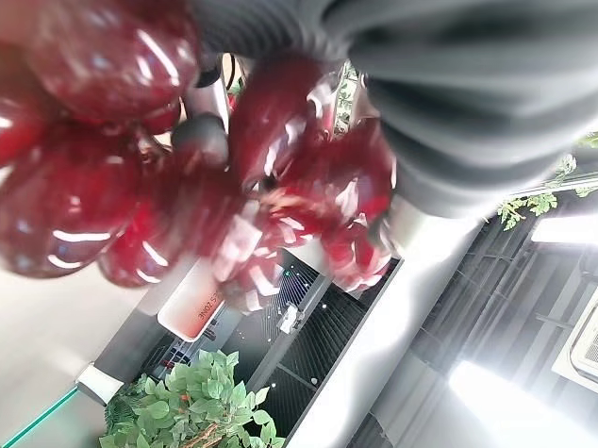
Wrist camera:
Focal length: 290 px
Say the depth of the spot at (515, 191). Measure in cm. No need to be exact. Answer in JSON. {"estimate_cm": 7}
what's the real distance the spot at (309, 48) to the spot at (175, 246)
Measure in cm. No need to be exact. Answer in JSON. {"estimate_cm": 6}
How far does the camera sit from the spot at (191, 30), in cm? No need to be exact. Answer in JSON. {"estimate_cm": 7}
Please estimate how far the spot at (373, 250) lies from the spot at (155, 176). Measure in cm. No need to be exact. Answer in JSON. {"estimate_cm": 7}
How far does the spot at (380, 208) lie from the point of view of this shot, in cm? No need to be exact. Answer in JSON. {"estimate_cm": 9}
